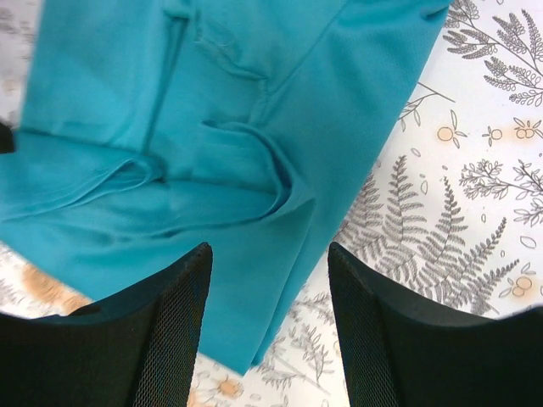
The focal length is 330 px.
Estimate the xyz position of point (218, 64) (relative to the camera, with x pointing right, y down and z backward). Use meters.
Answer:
(-0.031, -0.082, -0.191)

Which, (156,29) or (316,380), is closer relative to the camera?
(156,29)

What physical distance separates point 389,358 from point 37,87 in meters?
0.283

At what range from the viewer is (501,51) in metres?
0.181

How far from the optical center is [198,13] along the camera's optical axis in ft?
0.602

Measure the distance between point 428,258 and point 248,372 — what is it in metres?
0.161

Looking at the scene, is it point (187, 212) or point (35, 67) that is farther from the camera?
point (35, 67)

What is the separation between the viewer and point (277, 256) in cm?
21.4

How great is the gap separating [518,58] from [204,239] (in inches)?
8.16

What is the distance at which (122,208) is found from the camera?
0.216 metres

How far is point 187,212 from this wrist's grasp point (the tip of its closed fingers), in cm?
7.4

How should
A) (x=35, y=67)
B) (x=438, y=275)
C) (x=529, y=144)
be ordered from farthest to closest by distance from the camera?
(x=35, y=67)
(x=438, y=275)
(x=529, y=144)

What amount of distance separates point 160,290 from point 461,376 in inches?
2.81

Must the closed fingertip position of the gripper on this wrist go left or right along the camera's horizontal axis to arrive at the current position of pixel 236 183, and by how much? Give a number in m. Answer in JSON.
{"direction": "left", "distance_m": 0.021}

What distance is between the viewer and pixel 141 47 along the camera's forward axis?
0.215 meters

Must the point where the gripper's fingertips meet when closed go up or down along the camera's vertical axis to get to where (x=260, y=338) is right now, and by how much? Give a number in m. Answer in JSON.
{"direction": "down", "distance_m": 0.072}

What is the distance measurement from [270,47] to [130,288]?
0.153m

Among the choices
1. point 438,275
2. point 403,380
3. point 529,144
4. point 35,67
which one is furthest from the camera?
point 35,67

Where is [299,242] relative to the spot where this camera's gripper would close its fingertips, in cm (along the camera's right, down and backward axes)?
(1.8, 0.3, -5.9)

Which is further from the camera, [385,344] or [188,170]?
[188,170]

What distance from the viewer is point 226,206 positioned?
19.7cm

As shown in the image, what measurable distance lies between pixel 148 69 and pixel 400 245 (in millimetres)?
199

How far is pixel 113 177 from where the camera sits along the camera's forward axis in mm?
212

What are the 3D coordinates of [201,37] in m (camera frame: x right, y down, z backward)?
(-0.038, -0.091, -0.178)

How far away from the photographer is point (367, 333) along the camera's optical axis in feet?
0.285

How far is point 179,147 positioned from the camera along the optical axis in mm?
227

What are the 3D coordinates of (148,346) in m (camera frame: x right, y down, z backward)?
(-0.028, 0.032, -0.075)
